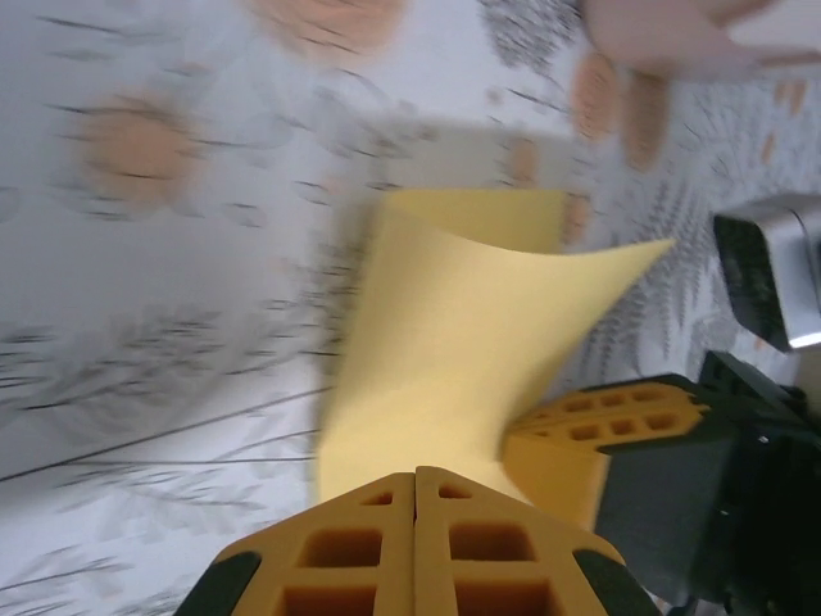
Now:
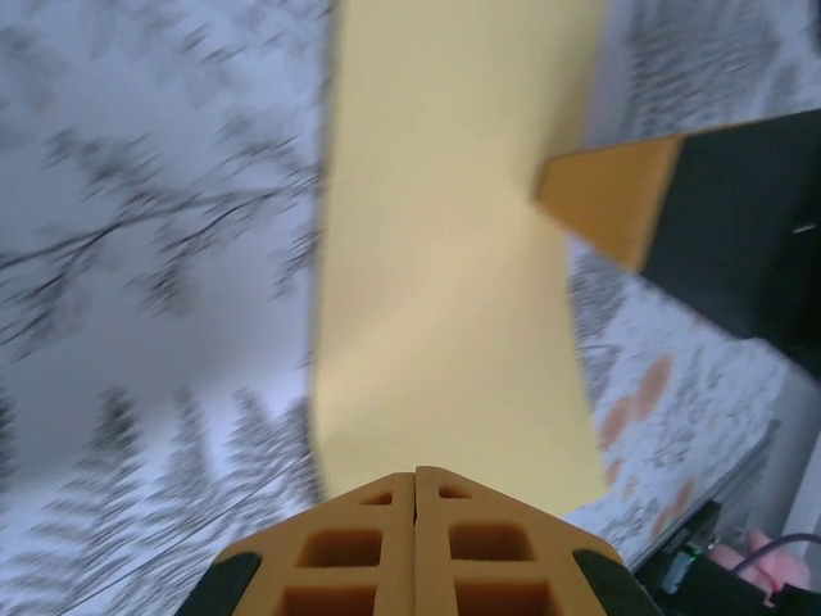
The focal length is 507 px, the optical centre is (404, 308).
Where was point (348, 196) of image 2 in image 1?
hidden
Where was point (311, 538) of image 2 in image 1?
on the gripper
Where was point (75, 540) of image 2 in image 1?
out of view
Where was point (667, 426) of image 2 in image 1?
hidden
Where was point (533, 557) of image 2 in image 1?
on the gripper
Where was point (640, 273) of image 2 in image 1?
hidden
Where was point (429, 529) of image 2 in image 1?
on the gripper
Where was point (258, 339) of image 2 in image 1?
out of view
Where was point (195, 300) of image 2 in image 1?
out of view
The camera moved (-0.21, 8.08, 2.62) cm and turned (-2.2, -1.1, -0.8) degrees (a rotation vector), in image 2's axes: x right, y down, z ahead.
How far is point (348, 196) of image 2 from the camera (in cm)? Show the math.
In image 1: hidden, so can't triangulate
Depth by eye ~ 11.3 cm
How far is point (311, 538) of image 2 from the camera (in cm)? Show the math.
In image 1: it moves with the camera, so can't triangulate
Depth by eye ~ 7.0 cm
